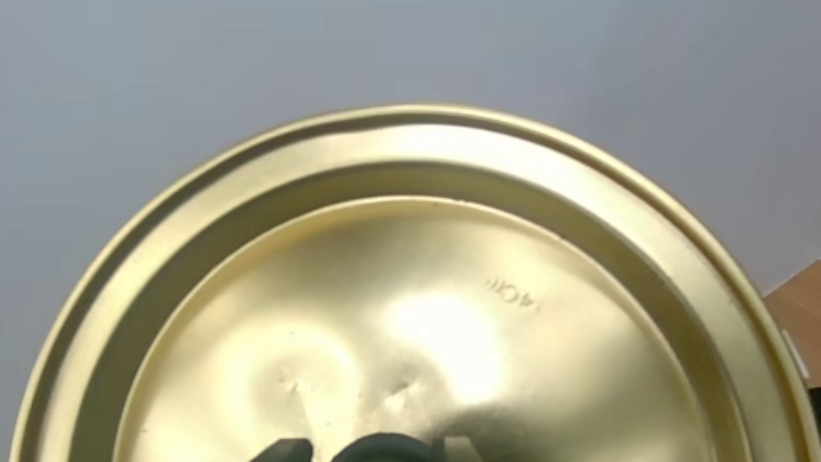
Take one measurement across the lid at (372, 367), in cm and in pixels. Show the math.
True size ≈ 16.1 cm
Endpoints: (59, 320), (815, 434)
Apparent size = √((815 − 59)² + (434 − 320)²) = 765 px
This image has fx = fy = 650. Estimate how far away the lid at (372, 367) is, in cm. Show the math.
Distance from the camera = focal length × true size ÷ apparent size = 650 × 16.1 ÷ 765 = 13.7 cm
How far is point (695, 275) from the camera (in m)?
0.132
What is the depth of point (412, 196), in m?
0.149
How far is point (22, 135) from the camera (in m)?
0.293
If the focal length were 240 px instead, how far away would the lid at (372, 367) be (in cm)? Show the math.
Distance from the camera = focal length × true size ÷ apparent size = 240 × 16.1 ÷ 765 = 5.1 cm
